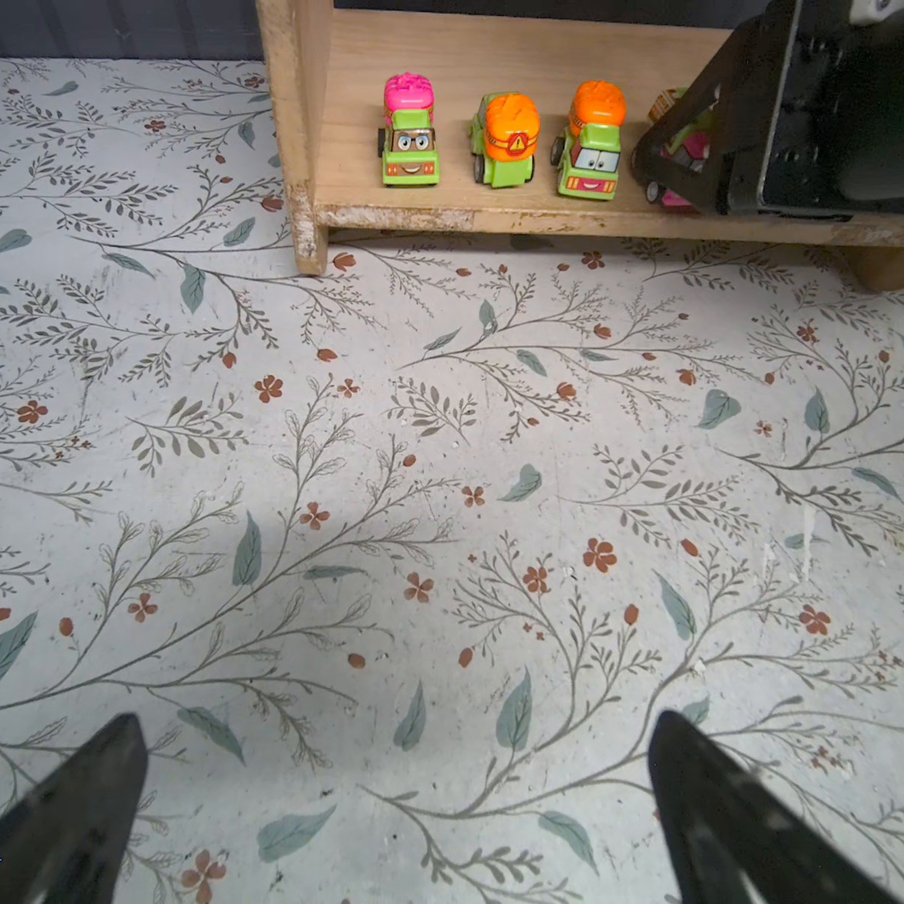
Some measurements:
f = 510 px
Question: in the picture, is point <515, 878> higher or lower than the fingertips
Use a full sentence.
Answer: In the picture, point <515, 878> appears lower than the fingertips.

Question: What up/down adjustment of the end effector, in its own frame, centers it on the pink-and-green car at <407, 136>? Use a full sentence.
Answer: Aligning the fingers with the pink-and-green car at <407, 136>, as seen in the wrist camera, takes a vertical move of 10.5 cm up.

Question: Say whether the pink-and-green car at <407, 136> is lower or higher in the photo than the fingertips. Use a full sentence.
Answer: In the photo, the pink-and-green car at <407, 136> appears higher than the fingertips.

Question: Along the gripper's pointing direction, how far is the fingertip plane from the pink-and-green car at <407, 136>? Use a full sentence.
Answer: The pink-and-green car at <407, 136> lies ahead of the gripper tips, along the gripper axis, by 23.1 cm.

